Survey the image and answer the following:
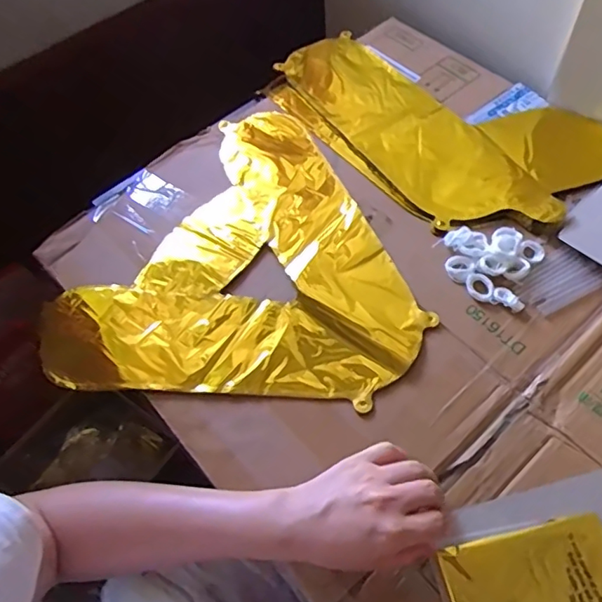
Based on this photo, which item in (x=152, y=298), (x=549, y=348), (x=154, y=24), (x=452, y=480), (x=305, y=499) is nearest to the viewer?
(x=305, y=499)

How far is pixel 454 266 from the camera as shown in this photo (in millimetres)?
548

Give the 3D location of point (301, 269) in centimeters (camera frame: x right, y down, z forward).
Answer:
(0.0, -3.2, 56.3)

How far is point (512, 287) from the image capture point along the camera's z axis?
53.6 centimetres

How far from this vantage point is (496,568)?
16.41 inches

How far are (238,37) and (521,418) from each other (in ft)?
3.29

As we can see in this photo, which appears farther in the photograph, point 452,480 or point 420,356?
point 420,356

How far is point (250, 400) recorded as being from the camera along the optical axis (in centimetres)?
49.9

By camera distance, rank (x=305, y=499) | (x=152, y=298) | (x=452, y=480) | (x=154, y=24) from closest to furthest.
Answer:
(x=305, y=499) < (x=452, y=480) < (x=152, y=298) < (x=154, y=24)

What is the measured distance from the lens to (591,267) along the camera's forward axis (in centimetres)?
54.4

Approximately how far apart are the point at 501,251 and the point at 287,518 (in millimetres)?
326

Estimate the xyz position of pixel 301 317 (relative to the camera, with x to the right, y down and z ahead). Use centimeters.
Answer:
(0.0, 1.6, 53.0)

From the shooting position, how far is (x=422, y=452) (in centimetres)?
46.7

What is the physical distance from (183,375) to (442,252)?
0.29 m

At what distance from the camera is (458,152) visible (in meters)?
0.63

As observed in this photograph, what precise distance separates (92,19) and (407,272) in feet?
2.49

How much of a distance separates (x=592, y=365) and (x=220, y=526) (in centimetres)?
35.0

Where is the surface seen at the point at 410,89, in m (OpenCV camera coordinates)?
(0.139, -0.268, 0.694)

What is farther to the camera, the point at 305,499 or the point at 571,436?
the point at 571,436

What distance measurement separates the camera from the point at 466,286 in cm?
53.8

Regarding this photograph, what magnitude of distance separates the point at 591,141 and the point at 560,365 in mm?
290

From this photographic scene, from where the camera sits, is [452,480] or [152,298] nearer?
[452,480]

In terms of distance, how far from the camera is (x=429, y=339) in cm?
51.4
